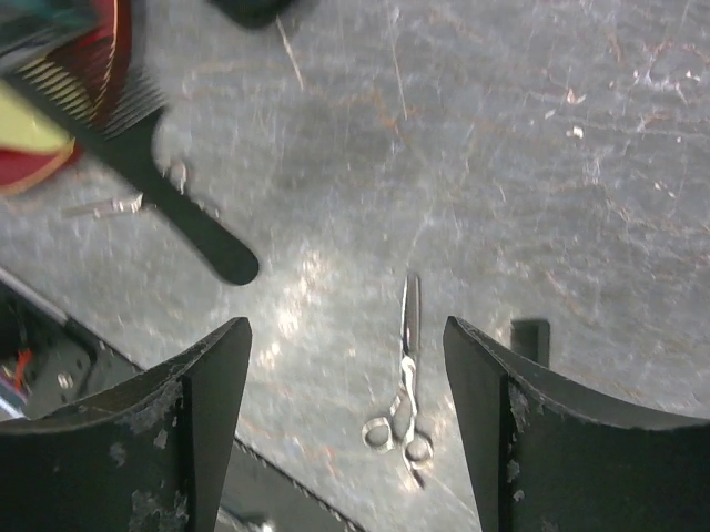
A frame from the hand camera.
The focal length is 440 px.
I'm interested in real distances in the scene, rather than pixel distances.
<question>how far away is pixel 210,155 from pixel 414,212</question>
<answer>183 mm</answer>
<question>How far off is pixel 212,395 from whoever took this picture?</question>
<answer>108 mm</answer>
<question>How far does pixel 254,298 lie from the point of view of this shot?</question>
<answer>370 mm</answer>
<question>I need to know: is pixel 23,304 nearer the camera than pixel 498,58 is? True or false?</question>
<answer>False</answer>
<question>Checking: how far is pixel 414,212 from my camera right now?</question>
<answer>334 mm</answer>
